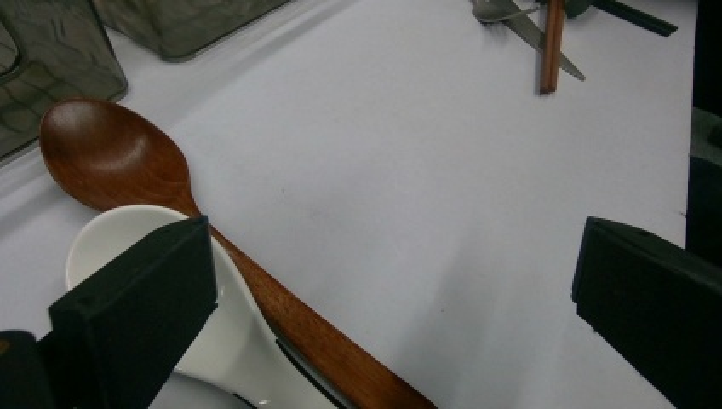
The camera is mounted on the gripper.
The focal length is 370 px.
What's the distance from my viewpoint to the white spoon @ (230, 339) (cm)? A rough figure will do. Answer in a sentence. The white spoon @ (230, 339) is at a depth of 11 cm.
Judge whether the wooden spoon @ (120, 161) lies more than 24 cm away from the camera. no
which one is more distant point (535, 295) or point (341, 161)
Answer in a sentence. Of the pair point (535, 295) and point (341, 161), the one farther out is point (341, 161).
